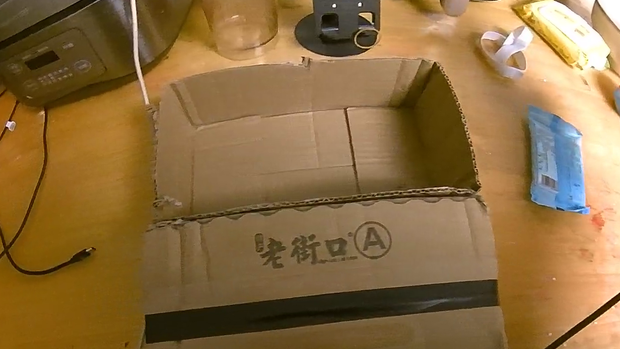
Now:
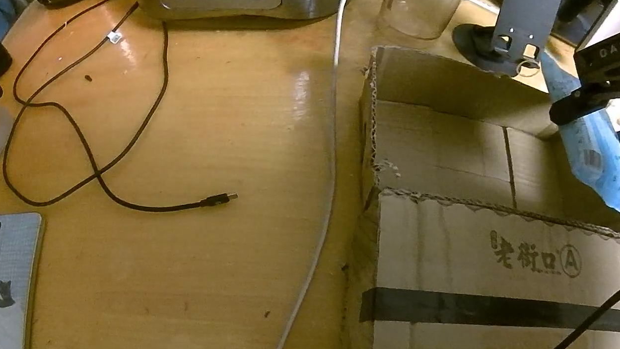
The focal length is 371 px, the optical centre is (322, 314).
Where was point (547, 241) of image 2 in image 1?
[333, 226]
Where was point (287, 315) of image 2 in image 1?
[140, 344]
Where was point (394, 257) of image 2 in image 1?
[158, 285]
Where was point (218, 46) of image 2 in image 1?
[82, 115]
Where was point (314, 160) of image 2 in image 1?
[152, 200]
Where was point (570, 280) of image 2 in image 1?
[372, 262]
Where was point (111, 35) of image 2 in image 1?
[9, 124]
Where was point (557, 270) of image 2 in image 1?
[350, 255]
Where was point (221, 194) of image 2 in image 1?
[82, 250]
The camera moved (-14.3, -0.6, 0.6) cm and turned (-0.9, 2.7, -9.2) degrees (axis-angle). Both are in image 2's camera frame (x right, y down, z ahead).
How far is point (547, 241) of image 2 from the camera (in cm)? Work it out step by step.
Match in image 1: (333, 226)
Lens distortion: too large to triangulate
Depth ≈ 20.7 cm
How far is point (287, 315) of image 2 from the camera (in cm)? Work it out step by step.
Match in image 1: (140, 344)
Lens distortion: too large to triangulate
Depth ≈ 27.1 cm
